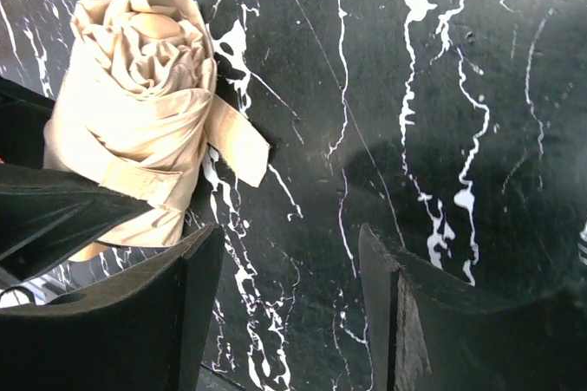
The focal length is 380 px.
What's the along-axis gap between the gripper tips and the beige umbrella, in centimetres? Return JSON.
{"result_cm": 4.3}
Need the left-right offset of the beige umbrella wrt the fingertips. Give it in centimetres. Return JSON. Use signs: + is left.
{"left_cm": 6.2}
